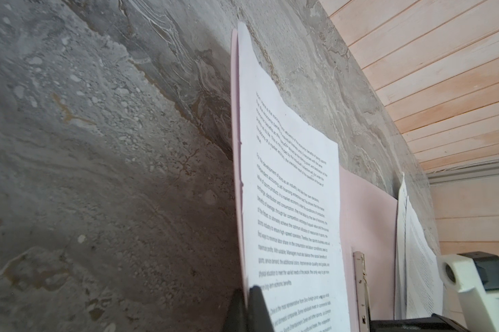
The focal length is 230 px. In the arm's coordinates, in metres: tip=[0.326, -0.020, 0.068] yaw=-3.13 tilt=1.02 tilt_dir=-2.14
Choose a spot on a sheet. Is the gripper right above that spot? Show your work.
Sheet: pixel (288, 155)
Going straight down, the gripper lands at: (178, 288)
Offset right in the image ≈ 0.089 m
Offset up in the image ≈ 0.096 m
Image right, in the arm's axes = (cos(yaw), sin(yaw)) = (cos(-3.13), sin(-3.13)) = (-1.000, -0.012)
Image up, in the arm's axes = (-sin(yaw), cos(yaw)) = (0.012, -1.000)
Move = offset right × image right + offset up × image up = 0.089 × (-1.000, -0.012) + 0.096 × (0.012, -1.000) = (-0.088, -0.097) m
Goal = tip + move = (0.326, -0.020) + (-0.088, -0.097) = (0.238, -0.117) m
Distance to move = √((-0.088)² + (-0.097)²) = 0.131 m
Lined up (within 0.02 m)? 0.131 ≥ 0.02, so no
